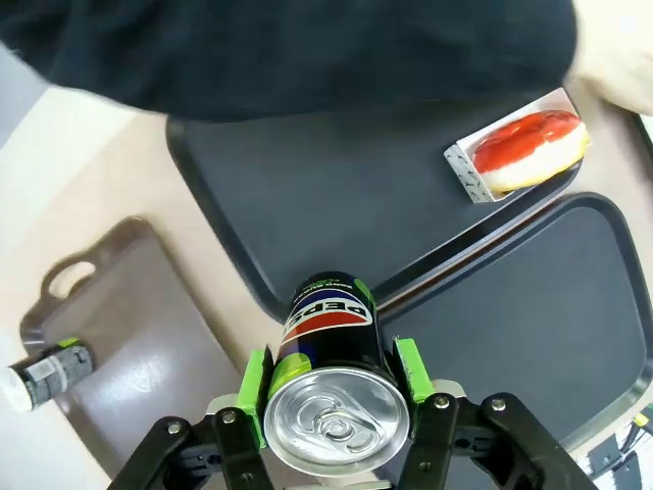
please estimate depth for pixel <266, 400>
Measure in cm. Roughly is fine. Approx. 12 cm.
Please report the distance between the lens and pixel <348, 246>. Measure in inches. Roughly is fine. Approx. 12 in.
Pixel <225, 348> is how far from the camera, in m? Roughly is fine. Approx. 0.34 m.
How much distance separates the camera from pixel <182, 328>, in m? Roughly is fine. Approx. 0.34 m.
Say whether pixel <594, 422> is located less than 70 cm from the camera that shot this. Yes.
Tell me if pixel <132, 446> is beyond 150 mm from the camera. Yes.
